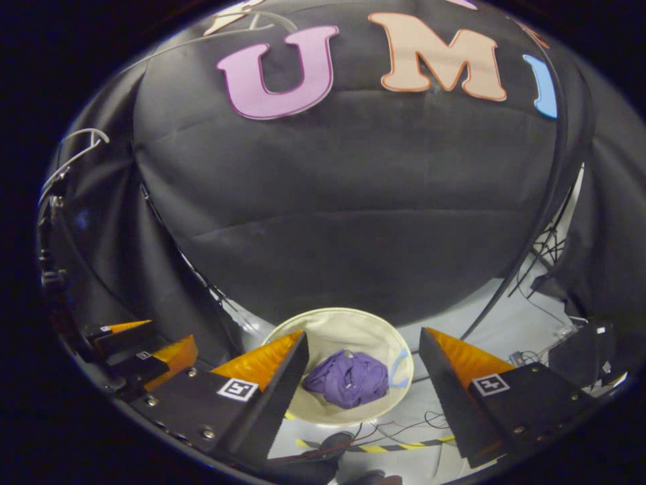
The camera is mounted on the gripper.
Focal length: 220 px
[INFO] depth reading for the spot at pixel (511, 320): 74 centimetres.
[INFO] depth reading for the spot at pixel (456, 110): 34 centimetres.
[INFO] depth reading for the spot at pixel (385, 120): 39 centimetres.
